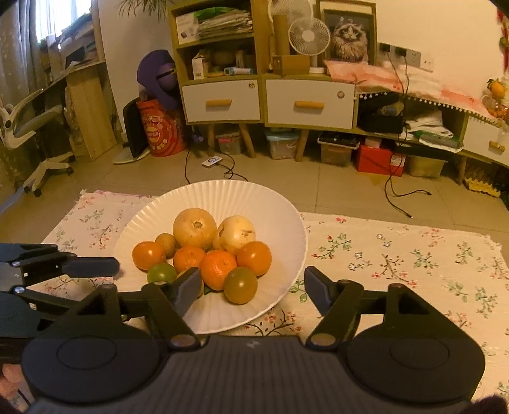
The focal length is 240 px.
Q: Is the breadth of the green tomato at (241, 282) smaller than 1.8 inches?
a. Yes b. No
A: a
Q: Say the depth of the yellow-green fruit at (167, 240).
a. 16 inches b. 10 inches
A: b
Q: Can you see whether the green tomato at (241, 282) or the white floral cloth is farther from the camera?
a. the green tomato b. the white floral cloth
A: b
